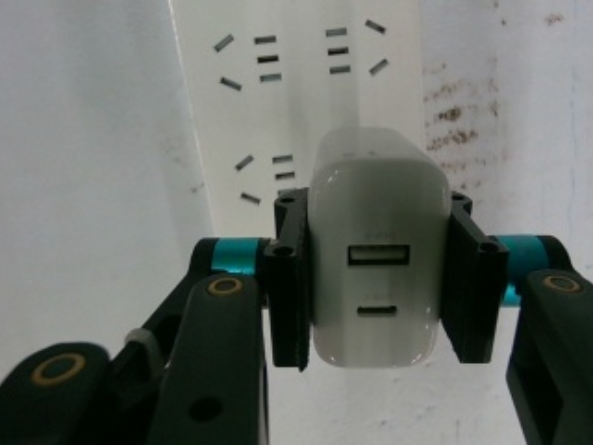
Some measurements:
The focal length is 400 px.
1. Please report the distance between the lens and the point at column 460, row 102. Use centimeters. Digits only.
17.7
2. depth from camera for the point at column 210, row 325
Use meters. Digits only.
0.065
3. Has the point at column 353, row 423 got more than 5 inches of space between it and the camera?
yes
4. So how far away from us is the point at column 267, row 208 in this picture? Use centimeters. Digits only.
16.0
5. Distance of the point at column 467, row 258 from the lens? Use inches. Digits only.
3.2
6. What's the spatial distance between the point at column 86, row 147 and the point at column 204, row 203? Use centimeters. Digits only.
5.4
